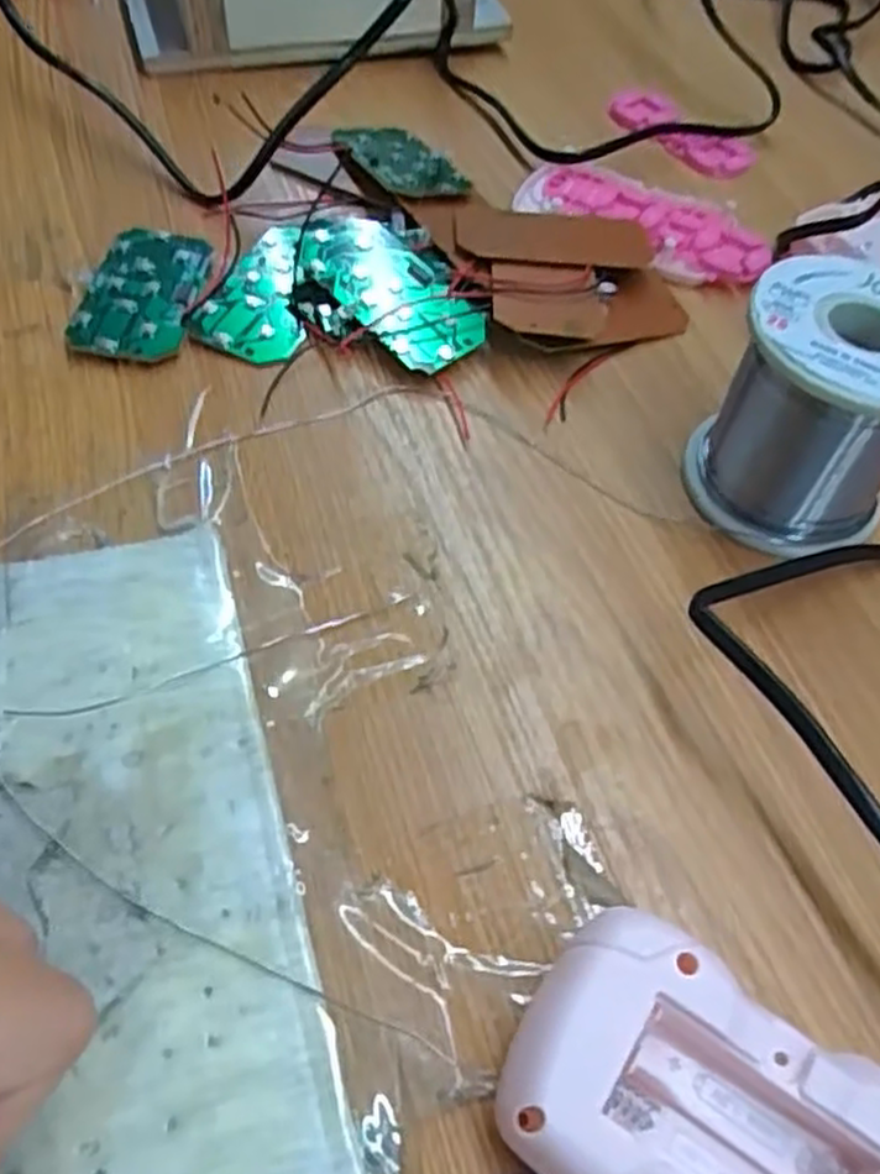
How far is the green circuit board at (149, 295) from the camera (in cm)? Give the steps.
Edge pixels: (170, 233), (112, 360)
Physical span ≈ 5.0 cm
Apparent span = √((170 − 112)² + (360 − 233)²) = 140 px
Focal length ≈ 920 px
Depth = focal length × physical span ÷ apparent span = 920 × 5.0 ÷ 140 = 32.9 cm
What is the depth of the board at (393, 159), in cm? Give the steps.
Edge pixels: (343, 129), (452, 198)
Physical span ≈ 5.4 cm
Apparent span = √((452 − 343)² + (198 − 129)²) = 129 px
Depth = focal length × physical span ÷ apparent span = 920 × 5.4 ÷ 129 = 38.5 cm
